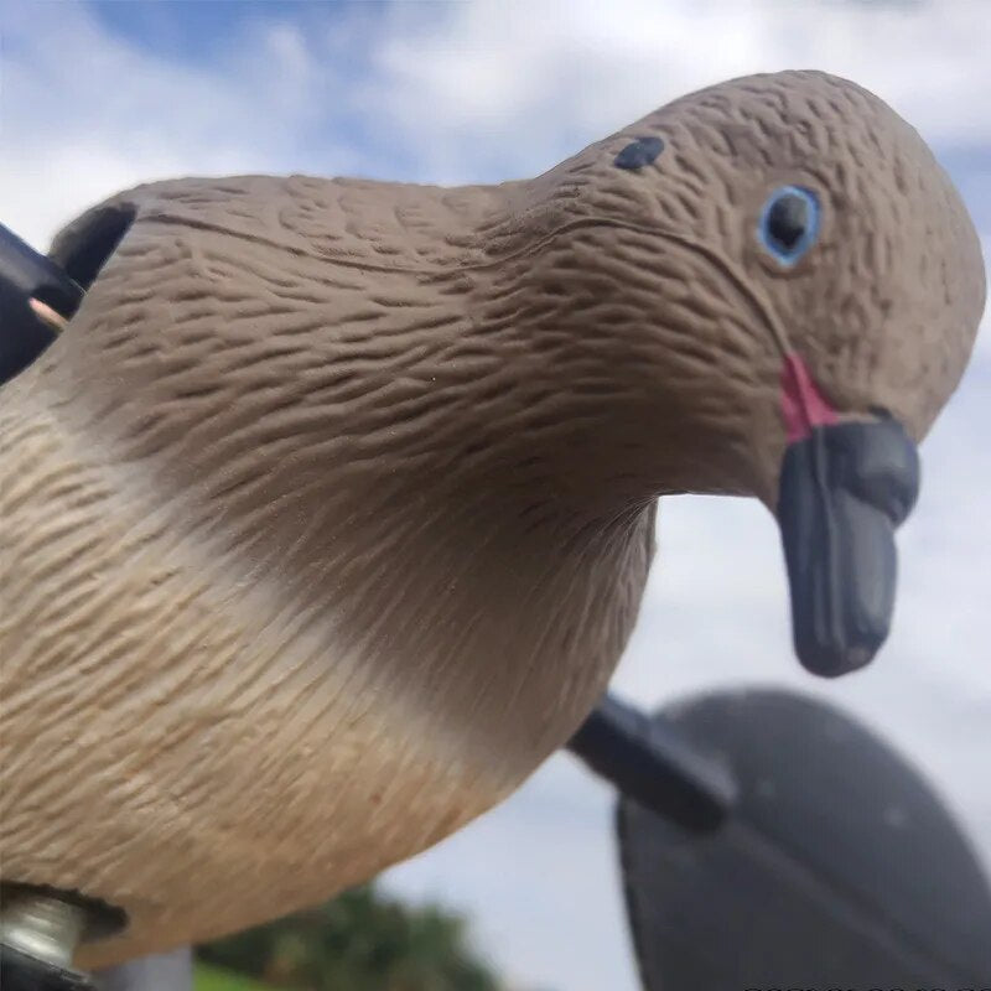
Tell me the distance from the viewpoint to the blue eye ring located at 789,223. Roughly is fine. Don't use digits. one hundred seventy-six millimetres
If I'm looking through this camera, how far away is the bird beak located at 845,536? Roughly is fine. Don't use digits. one hundred sixty-eight millimetres
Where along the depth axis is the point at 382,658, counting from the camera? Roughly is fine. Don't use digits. two hundred four millimetres
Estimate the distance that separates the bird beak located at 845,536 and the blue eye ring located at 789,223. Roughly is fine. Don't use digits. twenty-nine millimetres
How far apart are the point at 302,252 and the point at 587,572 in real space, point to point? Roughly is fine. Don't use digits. forty-six millimetres
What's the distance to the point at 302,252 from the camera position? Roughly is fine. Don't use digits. two hundred five millimetres
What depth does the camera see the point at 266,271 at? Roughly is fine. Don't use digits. two hundred three millimetres
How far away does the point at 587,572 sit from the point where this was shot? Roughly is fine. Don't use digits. two hundred thirteen millimetres
